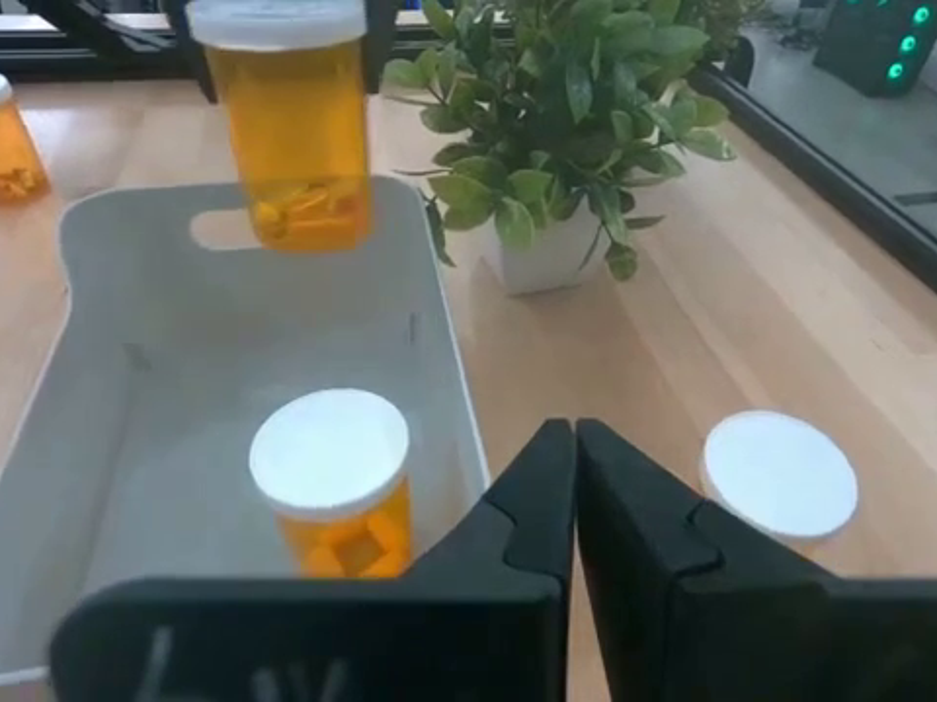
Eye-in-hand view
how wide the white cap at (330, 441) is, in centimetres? It measures about 4.5 cm.
